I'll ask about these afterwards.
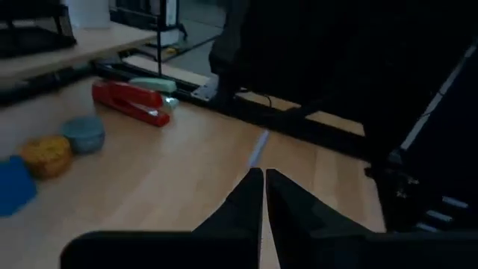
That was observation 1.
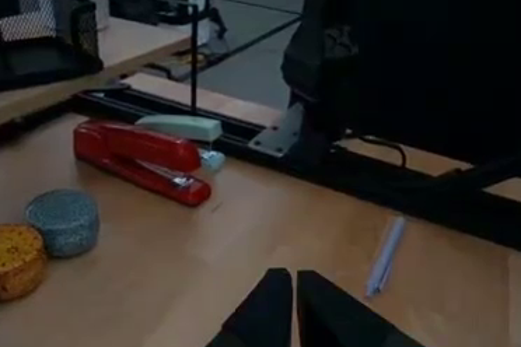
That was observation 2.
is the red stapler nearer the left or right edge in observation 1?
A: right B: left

B

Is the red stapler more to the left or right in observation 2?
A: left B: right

A

